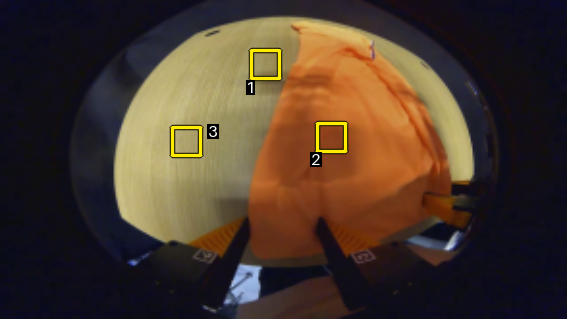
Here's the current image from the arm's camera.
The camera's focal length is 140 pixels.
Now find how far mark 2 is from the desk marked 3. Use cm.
Approximately 17.4 cm

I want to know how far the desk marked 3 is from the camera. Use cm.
Approximately 14.4 cm

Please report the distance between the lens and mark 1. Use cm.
Approximately 16.1 cm

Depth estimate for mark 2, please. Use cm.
Approximately 14.7 cm

